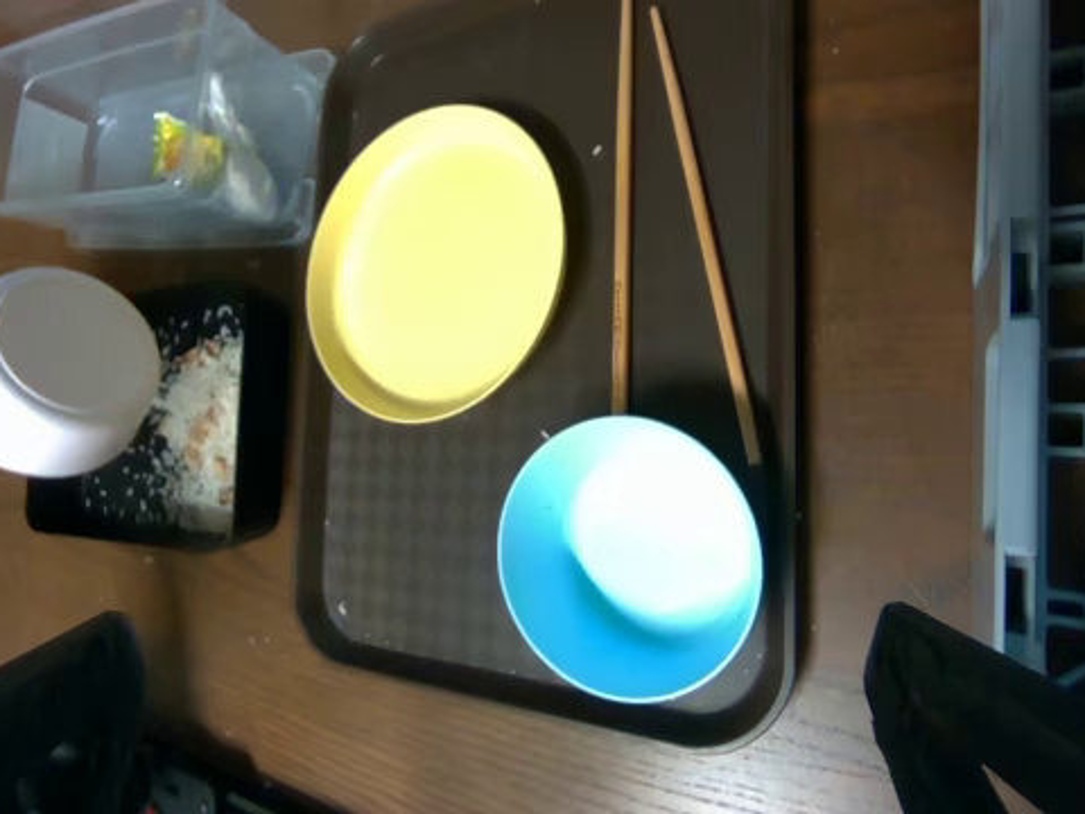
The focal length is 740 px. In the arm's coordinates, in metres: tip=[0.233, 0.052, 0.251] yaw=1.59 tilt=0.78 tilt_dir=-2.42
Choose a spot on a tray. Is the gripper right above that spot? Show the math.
Tray: pixel (403, 485)
Going straight down, the gripper lands at: (822, 557)
Error right in the picture ≈ -0.229 m
Error up in the picture ≈ 0.033 m
Picture right, in the arm's axes = (cos(yaw), sin(yaw)) = (cos(1.59), sin(1.59)) = (-0.019, 1.000)
Picture up, in the arm's axes = (-sin(yaw), cos(yaw)) = (-1.000, -0.019)
Move = error right · picture right + error up · picture up = -0.229 · (-0.019, 1.000) + 0.033 · (-1.000, -0.019) = (-0.029, -0.230) m
New position = tip + move = (0.233, 0.052) + (-0.029, -0.230) = (0.204, -0.178) m
Length of the move = √((-0.029)² + (-0.230)²) = 0.232 m
Lined up (within 0.02 m)? 0.232 ≥ 0.02, so no
